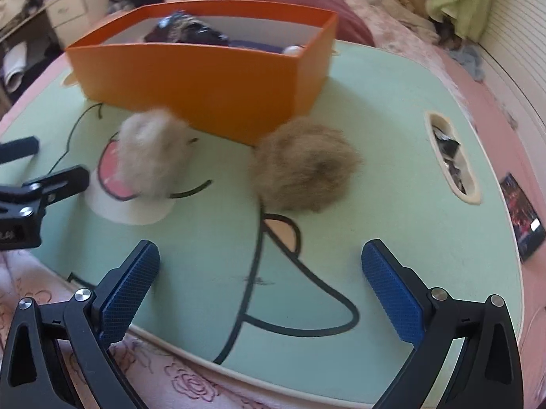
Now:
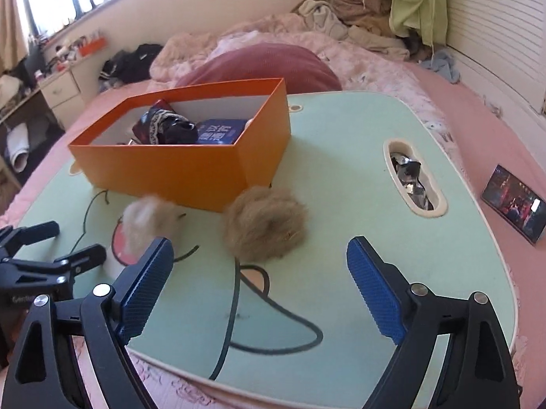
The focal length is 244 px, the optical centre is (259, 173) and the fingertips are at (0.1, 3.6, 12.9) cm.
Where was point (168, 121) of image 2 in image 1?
[194, 29]
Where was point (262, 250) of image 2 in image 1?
[302, 198]
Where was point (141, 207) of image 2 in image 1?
[146, 122]
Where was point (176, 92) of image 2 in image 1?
[202, 4]
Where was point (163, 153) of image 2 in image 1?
[185, 58]
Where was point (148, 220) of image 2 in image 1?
[153, 137]
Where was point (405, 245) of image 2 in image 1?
[443, 226]
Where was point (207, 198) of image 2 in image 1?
[232, 123]
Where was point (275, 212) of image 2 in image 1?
[330, 154]
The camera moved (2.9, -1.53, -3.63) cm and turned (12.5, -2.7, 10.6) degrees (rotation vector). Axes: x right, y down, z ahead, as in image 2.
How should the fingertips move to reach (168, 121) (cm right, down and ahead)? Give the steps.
In image 1: (194, 29)
Lens distortion: too large to triangulate
Estimated depth ≈ 22.6 cm
Right of the camera ≈ -8.9 cm
Down from the camera ≈ -5.1 cm
Offset = (right, down, depth) − fingertips = (-8.9, -5.1, 22.6) − (0.1, 3.6, 12.9) = (-9.0, -8.7, 9.7) cm
Would closing now pinch that exact spot? no
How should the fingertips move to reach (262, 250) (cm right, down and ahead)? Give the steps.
In image 1: (302, 198)
Lens distortion: small
With the camera's turn undone = (302, 198) rotated by (-12.5, 2.7, -10.6) degrees = (325, 244)
Shift in x = 325 − 262 = 63 px
Pixels from centre = 325 − 259 = 66 px
Depth = (focal length × move right − pixels from centre × move ahead) / shift = (244 × 2.9 − 66 × (-3.63)) / 63 = (707.6 − (-239.58)) / 63 = 947.18 / 63 = 15.0 cm
Right of the camera ≈ 0.2 cm
Down from the camera ≈ 4.9 cm
Offset = (right, down, depth) − fingertips = (0.2, 4.9, 15.0) − (0.1, 3.6, 12.9) = (0.1, 1.3, 2.1) cm
Would closing now pinch that exact spot? no
